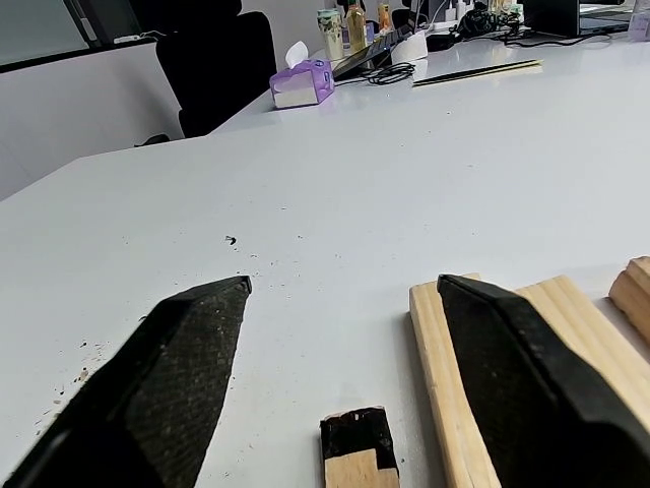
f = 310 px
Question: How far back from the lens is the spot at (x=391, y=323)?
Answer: approx. 16.6 centimeters

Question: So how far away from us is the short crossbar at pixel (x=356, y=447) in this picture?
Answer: approx. 11.3 centimeters

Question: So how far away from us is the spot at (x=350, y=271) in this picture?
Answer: approx. 20.6 centimeters

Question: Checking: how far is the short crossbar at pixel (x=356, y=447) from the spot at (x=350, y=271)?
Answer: approx. 11.2 centimeters

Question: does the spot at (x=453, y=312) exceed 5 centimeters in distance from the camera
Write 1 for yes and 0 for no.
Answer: 1

